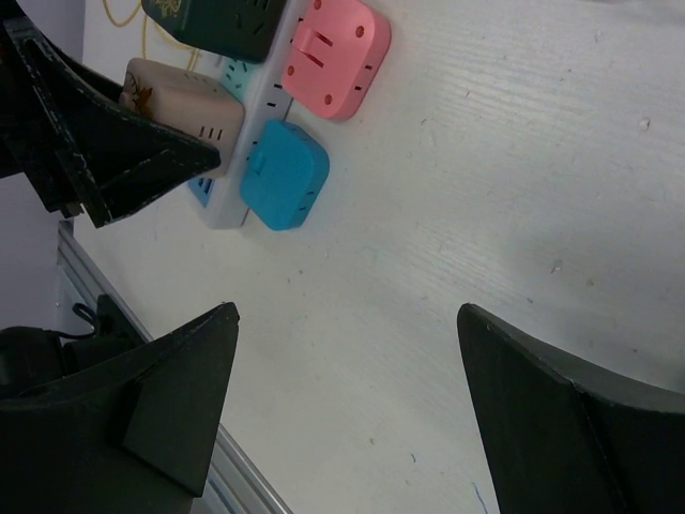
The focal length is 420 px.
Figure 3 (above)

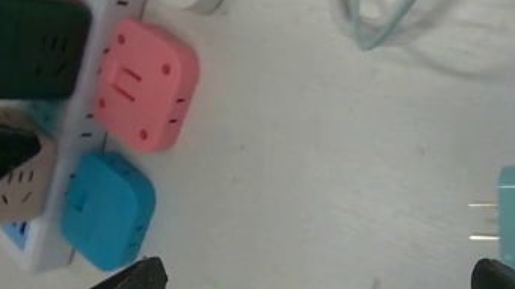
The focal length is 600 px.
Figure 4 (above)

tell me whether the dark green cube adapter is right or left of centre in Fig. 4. left
